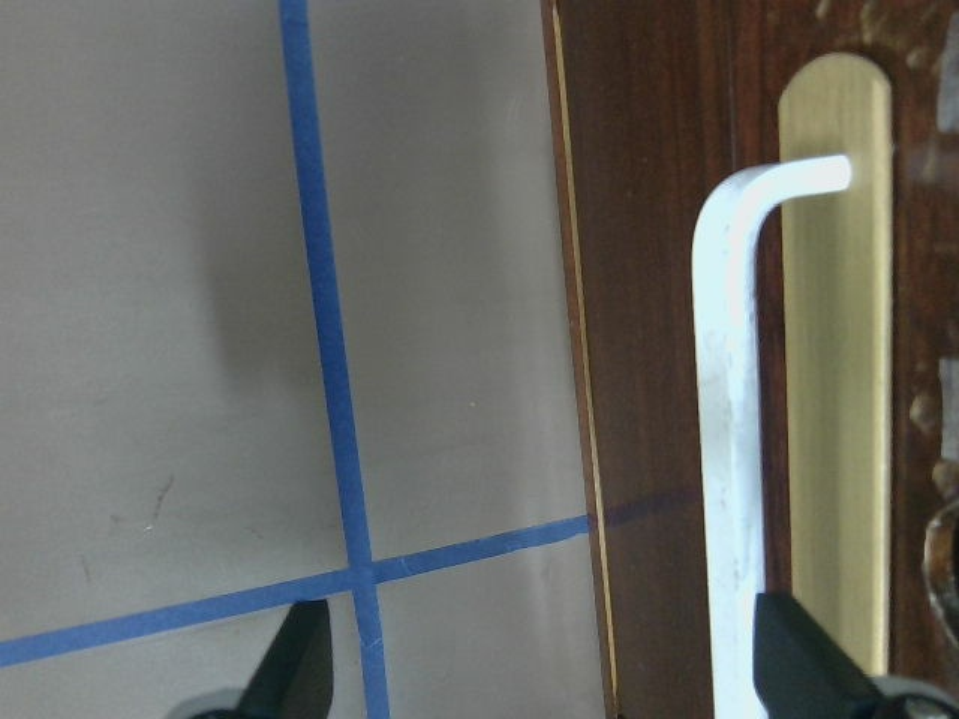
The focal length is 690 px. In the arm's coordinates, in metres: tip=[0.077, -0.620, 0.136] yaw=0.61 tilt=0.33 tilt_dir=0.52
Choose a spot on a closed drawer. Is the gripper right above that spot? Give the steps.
Closed drawer: pixel (658, 375)
Where the gripper would land: (407, 454)
Gap right in the picture ≈ 0.076 m
Gap up in the picture ≈ 0.040 m
Picture right, in the arm's axes = (cos(yaw), sin(yaw)) = (cos(0.61), sin(0.61)) = (0.820, 0.573)
Picture up, in the arm's axes = (-sin(yaw), cos(yaw)) = (-0.573, 0.820)
Move = gap right × picture right + gap up × picture up = 0.076 × (0.820, 0.573) + 0.040 × (-0.573, 0.820) = (0.039, 0.076) m
Goal = tip + move = (0.077, -0.620) + (0.039, 0.076) = (0.116, -0.544) m
Length of the move = √(0.039² + 0.076²) = 0.085 m
Lined up (within 0.02 m)? 0.085 ≥ 0.02, so no
